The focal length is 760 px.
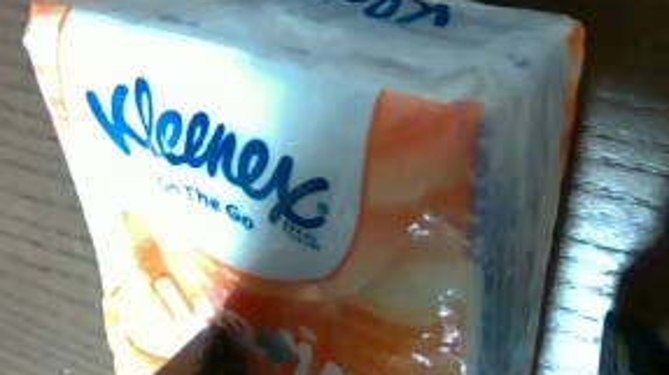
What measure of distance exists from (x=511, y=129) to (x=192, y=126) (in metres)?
0.029

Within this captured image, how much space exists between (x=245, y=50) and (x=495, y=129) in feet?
0.076

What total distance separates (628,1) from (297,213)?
0.042 metres

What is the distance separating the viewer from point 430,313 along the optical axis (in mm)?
71

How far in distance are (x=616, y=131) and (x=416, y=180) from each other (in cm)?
3.4

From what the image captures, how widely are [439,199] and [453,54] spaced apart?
1.3 centimetres

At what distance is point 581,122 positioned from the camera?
0.086 metres

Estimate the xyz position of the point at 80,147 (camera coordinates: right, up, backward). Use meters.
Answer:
(-0.027, 0.004, -0.084)

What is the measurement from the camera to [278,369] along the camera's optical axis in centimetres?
8.4

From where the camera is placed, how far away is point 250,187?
0.072m

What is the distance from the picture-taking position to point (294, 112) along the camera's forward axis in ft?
0.215

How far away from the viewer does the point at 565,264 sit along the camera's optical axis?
96 mm

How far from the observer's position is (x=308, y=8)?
76mm

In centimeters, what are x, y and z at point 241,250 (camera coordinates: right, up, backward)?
(-0.9, -0.6, -7.7)

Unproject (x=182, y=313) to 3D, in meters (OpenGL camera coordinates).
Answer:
(-0.017, -0.014, -0.089)

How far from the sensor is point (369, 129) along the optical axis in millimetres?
63

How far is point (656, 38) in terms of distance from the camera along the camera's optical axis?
0.255 feet
